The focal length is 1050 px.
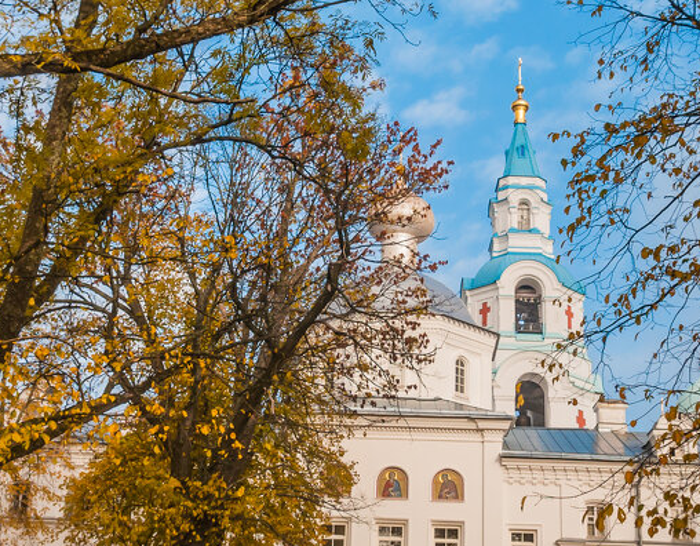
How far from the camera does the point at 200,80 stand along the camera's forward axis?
417 inches

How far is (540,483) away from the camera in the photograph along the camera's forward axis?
37204mm

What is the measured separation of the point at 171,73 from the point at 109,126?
1327 mm

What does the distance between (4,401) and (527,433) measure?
32154 mm

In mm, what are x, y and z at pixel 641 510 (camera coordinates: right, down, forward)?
(1796, 1467, 6367)

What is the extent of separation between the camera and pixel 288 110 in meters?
11.0

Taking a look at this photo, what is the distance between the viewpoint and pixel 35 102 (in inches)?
476

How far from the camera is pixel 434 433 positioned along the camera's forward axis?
3758 cm

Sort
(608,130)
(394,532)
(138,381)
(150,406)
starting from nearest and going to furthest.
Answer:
1. (608,130)
2. (150,406)
3. (138,381)
4. (394,532)

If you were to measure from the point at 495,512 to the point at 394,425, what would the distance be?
4626mm

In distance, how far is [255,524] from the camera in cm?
2064

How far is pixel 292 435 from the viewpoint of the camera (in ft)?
72.5

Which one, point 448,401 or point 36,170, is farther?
point 448,401

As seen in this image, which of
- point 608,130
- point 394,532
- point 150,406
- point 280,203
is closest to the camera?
point 608,130

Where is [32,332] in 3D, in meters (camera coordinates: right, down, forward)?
(-4.40, 0.84, 15.30)

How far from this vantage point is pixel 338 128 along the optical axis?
11.8m

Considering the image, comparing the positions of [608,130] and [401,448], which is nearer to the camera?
[608,130]

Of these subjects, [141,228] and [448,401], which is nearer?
[141,228]

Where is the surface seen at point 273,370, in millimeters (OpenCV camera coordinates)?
(-893, 1158, 12748)

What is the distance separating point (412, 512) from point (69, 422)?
87.3 ft

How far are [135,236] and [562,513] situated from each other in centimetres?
2616

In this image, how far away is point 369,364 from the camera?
54.8 ft

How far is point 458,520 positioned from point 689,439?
30.7 meters
